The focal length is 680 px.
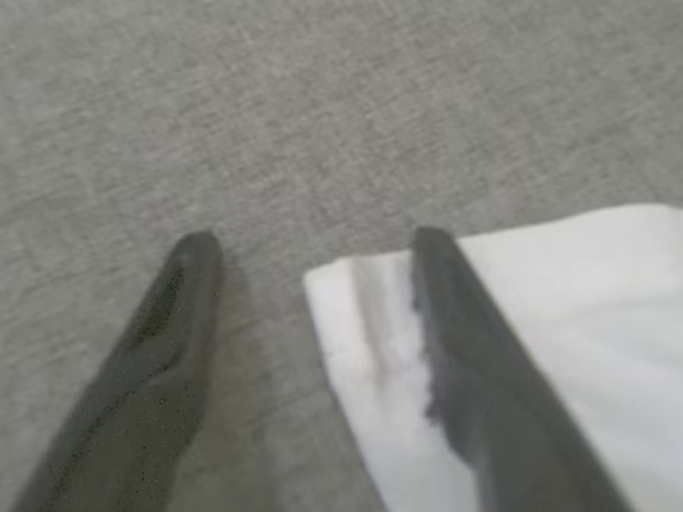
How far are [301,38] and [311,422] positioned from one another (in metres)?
0.06

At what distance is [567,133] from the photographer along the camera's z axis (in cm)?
11.1

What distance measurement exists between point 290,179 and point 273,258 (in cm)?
1.3

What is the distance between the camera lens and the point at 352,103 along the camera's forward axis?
0.11 m

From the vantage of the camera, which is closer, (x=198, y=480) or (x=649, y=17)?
(x=198, y=480)

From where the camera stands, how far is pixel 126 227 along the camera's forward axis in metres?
0.10

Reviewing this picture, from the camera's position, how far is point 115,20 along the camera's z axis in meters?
0.11

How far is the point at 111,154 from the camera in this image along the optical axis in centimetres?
10.2

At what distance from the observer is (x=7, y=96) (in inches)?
4.03

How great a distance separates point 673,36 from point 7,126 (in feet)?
0.37

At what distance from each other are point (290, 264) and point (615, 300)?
0.05 meters

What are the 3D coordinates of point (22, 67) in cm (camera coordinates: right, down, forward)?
(-5.1, -3.0, 10.4)

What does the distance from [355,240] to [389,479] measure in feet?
0.11

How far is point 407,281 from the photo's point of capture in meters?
0.10

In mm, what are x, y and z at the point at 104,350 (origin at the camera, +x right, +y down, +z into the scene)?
(-34, 13, 97)

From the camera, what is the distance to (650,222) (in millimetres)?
108

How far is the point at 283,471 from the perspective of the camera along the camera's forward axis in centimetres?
9.8

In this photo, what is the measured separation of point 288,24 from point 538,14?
4.3 cm

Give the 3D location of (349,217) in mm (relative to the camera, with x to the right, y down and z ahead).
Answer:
(1, -6, 104)
